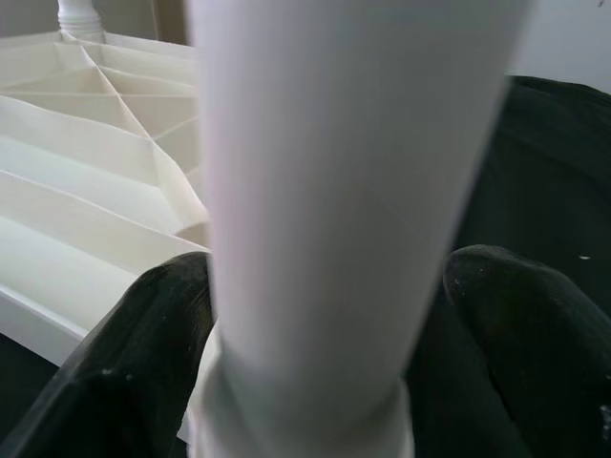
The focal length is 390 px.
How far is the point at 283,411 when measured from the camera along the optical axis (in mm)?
70

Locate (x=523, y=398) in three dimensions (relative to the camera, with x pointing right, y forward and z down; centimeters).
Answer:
(4.0, 7.1, 3.2)

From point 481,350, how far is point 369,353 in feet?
0.112

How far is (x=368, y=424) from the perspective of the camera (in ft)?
0.241

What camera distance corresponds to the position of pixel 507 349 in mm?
76

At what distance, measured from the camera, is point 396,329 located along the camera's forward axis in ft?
0.228

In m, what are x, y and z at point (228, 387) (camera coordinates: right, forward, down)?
(-0.016, 0.078, 0.033)

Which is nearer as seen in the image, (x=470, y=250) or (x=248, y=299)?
(x=248, y=299)

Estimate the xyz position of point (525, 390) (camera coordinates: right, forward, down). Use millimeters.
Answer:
(40, 71, 31)

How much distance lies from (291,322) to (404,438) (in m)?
0.044

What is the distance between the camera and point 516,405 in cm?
7.2

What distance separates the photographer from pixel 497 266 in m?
0.078

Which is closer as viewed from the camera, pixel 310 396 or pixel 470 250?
pixel 310 396

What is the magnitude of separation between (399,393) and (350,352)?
0.078 feet

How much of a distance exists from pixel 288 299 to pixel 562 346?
0.151 ft

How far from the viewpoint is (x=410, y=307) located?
0.227 ft

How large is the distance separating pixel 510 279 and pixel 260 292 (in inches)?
1.91

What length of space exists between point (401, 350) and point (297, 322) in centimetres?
2.6

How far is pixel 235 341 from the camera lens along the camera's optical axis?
0.239 ft

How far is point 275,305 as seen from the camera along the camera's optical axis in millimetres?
62
